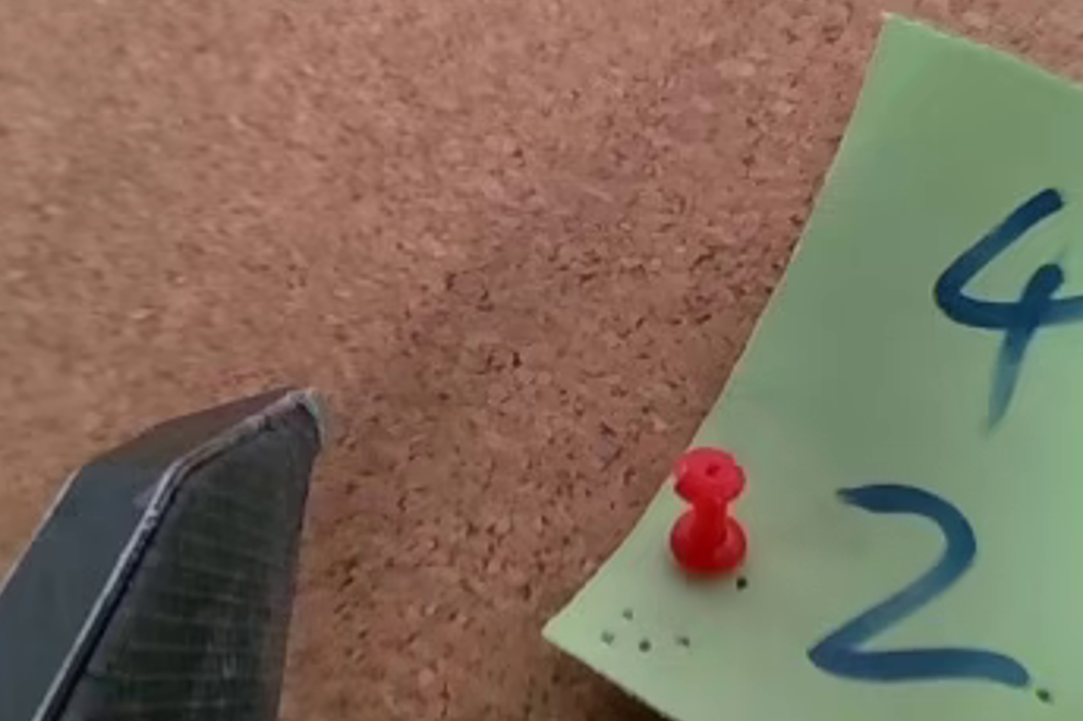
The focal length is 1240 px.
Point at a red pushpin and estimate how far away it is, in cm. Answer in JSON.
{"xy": [709, 517], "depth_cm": 12.0}
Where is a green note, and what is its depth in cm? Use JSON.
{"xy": [1012, 590], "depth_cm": 11.7}
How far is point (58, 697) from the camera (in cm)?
6.3
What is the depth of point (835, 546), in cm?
12.2
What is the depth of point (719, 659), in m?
0.12
